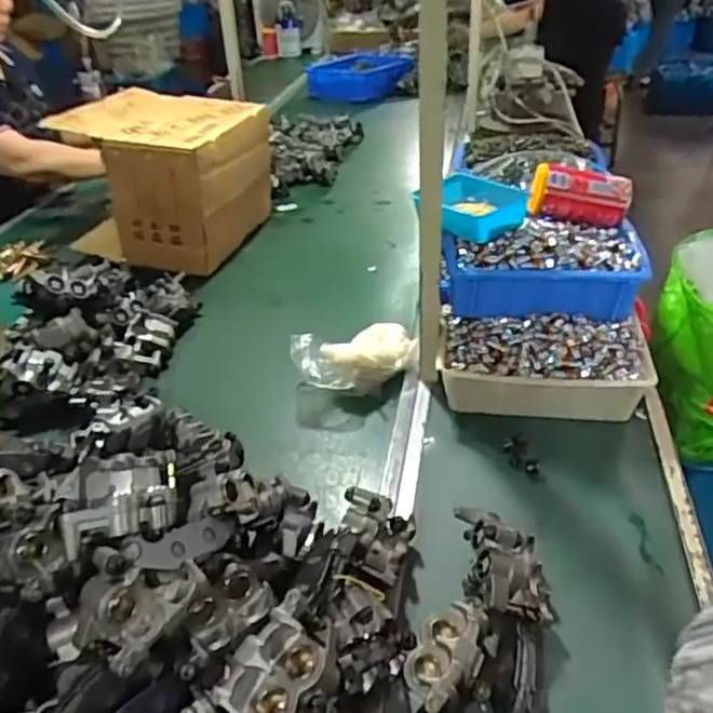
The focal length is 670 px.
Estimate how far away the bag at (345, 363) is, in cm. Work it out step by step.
Edge pixels: (291, 360), (417, 342)
Real span ≈ 16.9 cm
Apparent span = sqrt((417 - 291)^2 + (360 - 342)^2) = 127 px
Depth = focal length * real span / apparent span = 670 * 16.9 / 127 = 89.2 cm
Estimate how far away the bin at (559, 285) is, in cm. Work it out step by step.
Edge pixels: (447, 284), (650, 268)
Real span ≈ 25.6 cm
Apparent span = sqrt((650 - 447)^2 + (284 - 268)^2) = 204 px
Depth = focal length * real span / apparent span = 670 * 25.6 / 204 = 84.1 cm
